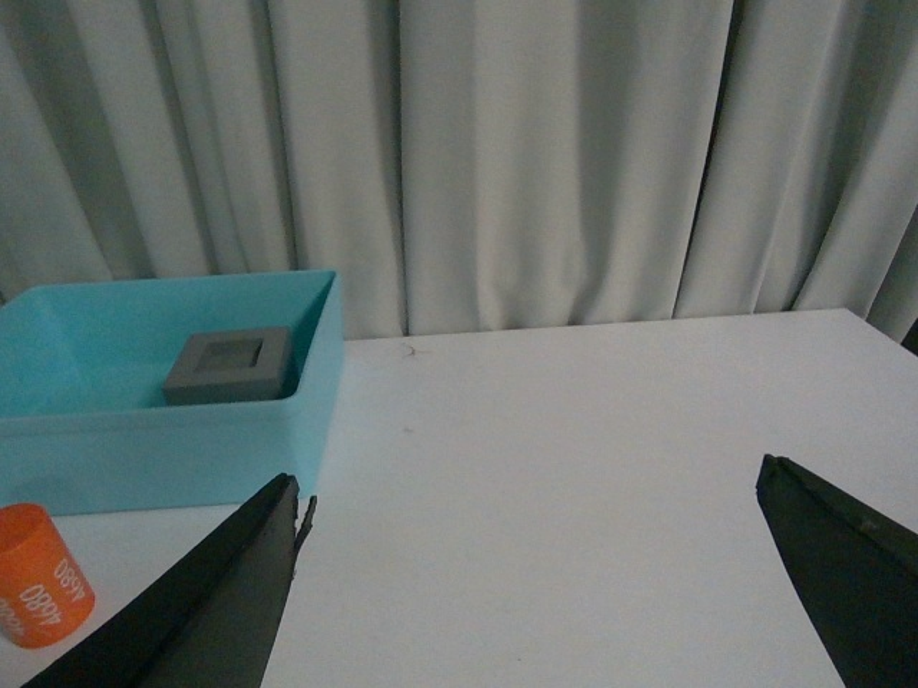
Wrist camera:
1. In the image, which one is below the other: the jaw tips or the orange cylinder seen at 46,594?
The orange cylinder seen at 46,594
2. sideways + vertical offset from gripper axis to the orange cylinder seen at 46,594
Left 10.1in; down 9.0in
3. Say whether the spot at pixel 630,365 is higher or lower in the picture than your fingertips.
Higher
